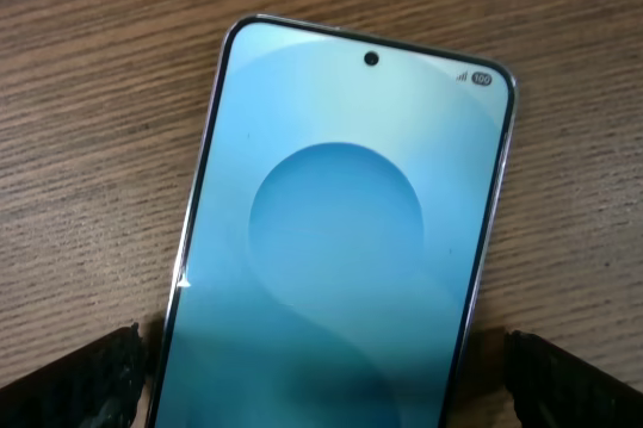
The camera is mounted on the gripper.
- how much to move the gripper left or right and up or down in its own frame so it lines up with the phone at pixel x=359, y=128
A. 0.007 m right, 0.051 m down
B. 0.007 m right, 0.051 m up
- B
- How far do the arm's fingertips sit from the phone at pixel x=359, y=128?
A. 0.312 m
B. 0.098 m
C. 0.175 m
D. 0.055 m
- D
